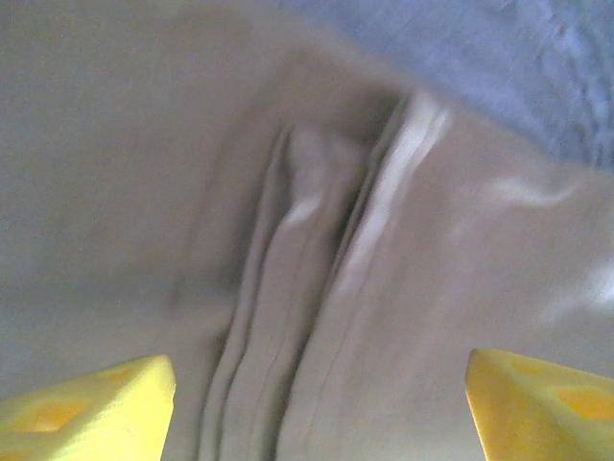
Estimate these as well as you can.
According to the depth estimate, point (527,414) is seven centimetres from the camera.
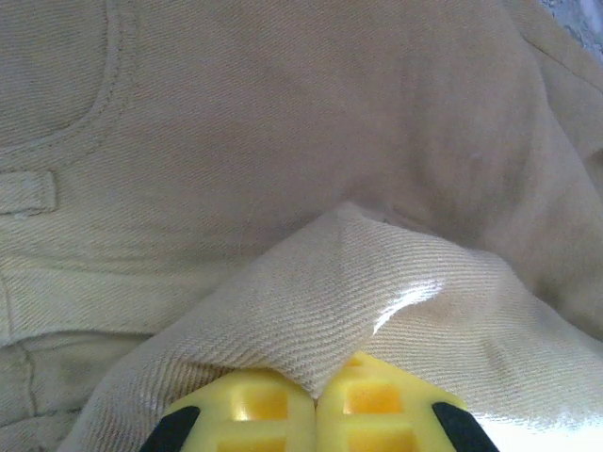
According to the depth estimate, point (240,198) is seventeen centimetres from the camera.
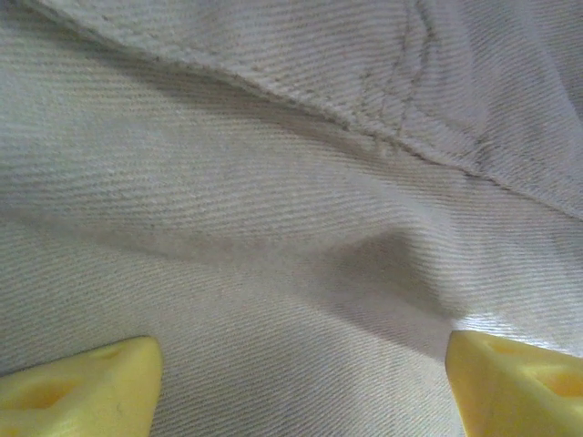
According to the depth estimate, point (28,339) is seven centimetres from the camera.
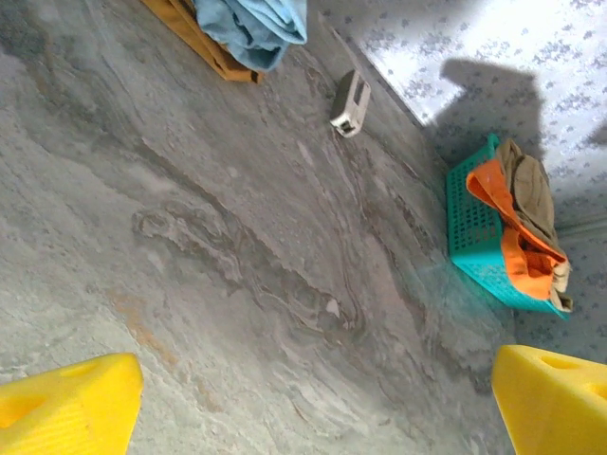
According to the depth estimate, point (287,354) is thirty-four centimetres from the camera.
